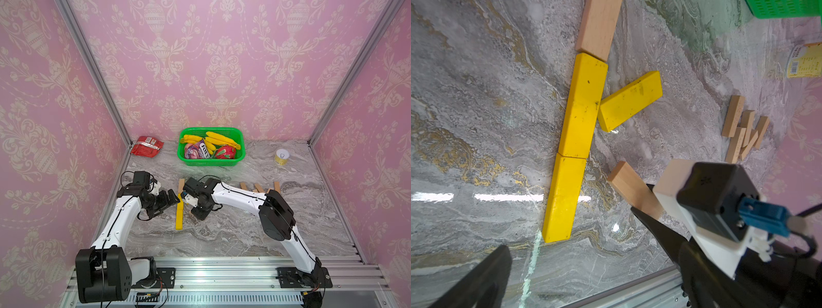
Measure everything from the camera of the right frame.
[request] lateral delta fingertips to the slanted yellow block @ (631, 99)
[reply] Right by 1.6 inches
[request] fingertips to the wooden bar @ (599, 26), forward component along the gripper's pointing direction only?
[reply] 4.9 inches
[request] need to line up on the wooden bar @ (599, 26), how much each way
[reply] Right by 0.1 inches, up by 4.4 inches
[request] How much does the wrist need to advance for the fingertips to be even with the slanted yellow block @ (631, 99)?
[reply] 5.5 inches
